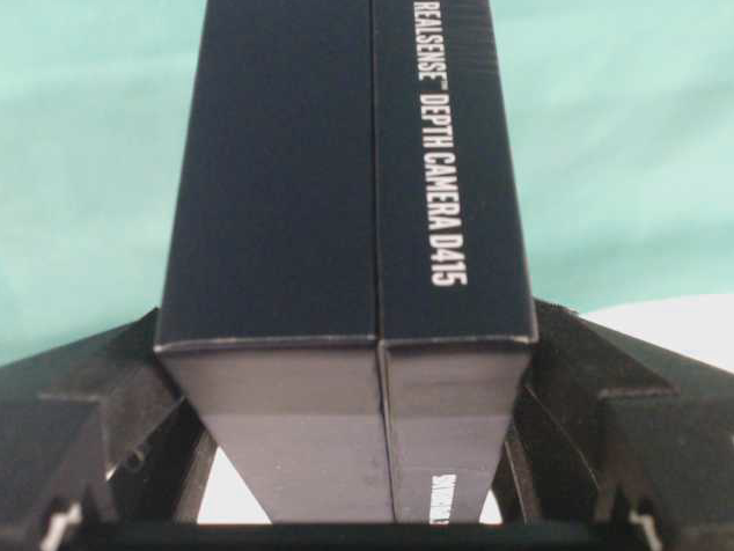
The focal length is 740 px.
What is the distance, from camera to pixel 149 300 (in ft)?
1.664

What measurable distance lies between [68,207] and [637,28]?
367 millimetres

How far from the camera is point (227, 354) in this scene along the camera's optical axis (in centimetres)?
10.7

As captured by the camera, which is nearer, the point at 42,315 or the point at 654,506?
the point at 654,506

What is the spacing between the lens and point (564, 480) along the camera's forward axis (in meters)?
0.127

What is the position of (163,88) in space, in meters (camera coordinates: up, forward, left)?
(0.108, 0.428, 0.117)

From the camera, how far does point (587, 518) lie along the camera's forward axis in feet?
0.397

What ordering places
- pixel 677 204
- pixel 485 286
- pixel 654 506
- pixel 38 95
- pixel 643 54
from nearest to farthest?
pixel 654 506 < pixel 485 286 < pixel 38 95 < pixel 643 54 < pixel 677 204

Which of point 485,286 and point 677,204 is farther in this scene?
point 677,204

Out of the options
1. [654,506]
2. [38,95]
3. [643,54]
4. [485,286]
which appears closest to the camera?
[654,506]

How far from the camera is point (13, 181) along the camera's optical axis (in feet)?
1.455

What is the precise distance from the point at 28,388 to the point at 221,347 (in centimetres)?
2.6

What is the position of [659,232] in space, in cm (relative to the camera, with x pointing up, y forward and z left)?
(3.2, 54.3, -21.3)

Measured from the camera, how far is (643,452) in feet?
0.292

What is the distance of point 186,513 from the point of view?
133 mm

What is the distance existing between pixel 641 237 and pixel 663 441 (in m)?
0.486

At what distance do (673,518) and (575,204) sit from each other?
0.455 metres

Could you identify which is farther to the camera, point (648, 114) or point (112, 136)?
point (648, 114)

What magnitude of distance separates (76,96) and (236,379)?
1.185 ft

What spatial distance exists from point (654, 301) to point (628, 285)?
3.0 centimetres

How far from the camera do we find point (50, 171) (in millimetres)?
444

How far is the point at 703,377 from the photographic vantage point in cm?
10.0

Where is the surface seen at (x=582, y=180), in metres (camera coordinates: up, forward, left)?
(0.066, 0.511, -0.148)
